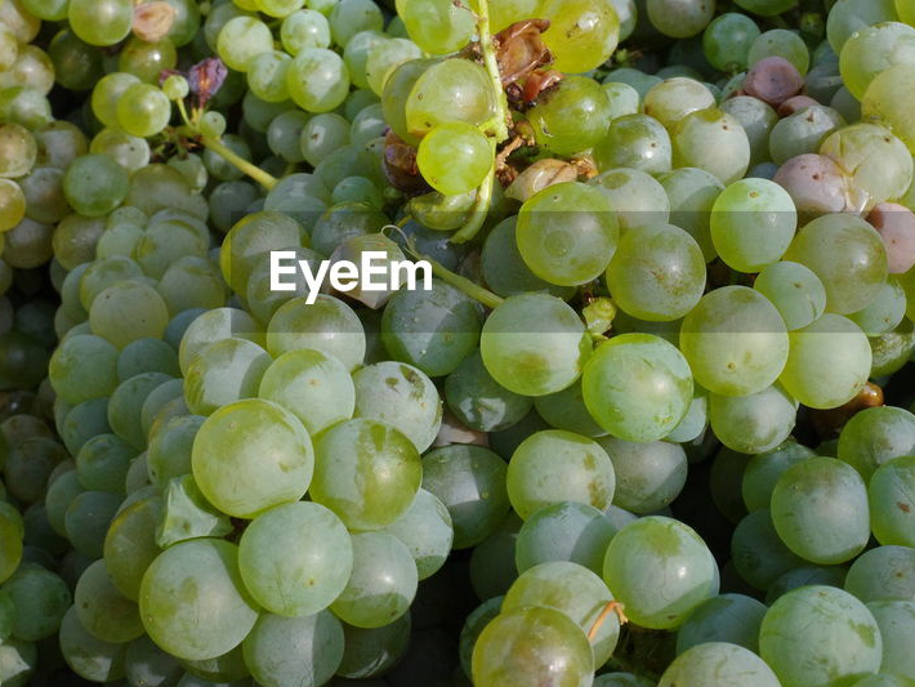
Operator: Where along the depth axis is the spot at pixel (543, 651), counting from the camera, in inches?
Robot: 6.8 inches
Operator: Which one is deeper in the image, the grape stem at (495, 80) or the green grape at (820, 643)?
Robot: the grape stem
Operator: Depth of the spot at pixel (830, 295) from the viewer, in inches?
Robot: 8.1 inches
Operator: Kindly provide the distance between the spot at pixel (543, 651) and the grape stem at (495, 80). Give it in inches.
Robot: 3.1 inches
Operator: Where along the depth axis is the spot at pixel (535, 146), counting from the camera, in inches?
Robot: 8.5 inches
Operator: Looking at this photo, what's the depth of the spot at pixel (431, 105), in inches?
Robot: 8.0 inches
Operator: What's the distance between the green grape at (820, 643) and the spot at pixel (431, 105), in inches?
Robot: 3.3 inches
